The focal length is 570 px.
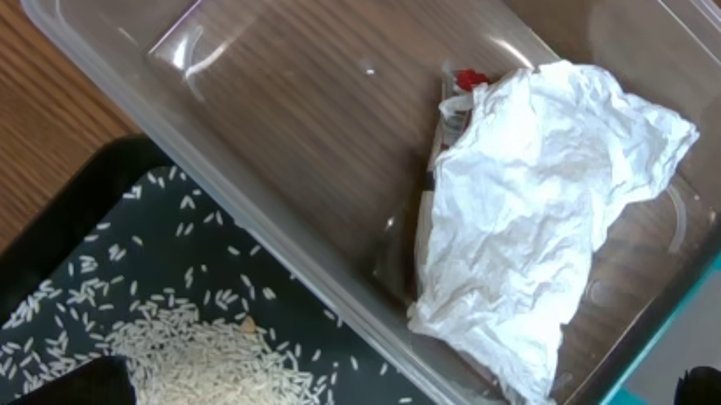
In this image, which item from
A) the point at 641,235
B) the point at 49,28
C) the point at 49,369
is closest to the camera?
the point at 49,28

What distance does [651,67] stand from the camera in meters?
0.267

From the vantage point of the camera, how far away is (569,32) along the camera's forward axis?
29.6 cm

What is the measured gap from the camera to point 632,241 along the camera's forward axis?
0.310 meters

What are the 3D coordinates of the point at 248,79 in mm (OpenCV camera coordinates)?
(-58, -64, 301)

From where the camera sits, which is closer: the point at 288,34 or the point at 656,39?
the point at 656,39

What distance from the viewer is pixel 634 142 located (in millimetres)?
282

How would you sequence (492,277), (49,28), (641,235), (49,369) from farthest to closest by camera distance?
(641,235)
(49,369)
(492,277)
(49,28)

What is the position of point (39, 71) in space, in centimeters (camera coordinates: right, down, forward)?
(-16.0, -6.6, 29.5)

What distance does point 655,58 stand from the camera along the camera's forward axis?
26.0 centimetres

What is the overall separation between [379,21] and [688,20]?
0.151 meters

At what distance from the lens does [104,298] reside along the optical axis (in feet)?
0.953

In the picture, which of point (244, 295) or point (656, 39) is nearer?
point (656, 39)

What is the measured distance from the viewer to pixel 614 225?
0.310 meters

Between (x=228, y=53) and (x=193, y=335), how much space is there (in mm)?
144

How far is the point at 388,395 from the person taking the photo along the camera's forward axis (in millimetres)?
298

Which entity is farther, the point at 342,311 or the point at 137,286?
the point at 137,286

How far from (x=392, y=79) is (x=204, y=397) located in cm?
18.8

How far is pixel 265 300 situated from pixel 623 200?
0.195 m

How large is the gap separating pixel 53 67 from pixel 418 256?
0.679ft

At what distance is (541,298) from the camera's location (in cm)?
24.1

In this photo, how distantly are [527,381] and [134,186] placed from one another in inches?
8.23

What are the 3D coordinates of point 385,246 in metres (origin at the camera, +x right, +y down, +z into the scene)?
(0.014, 0.023, 0.304)
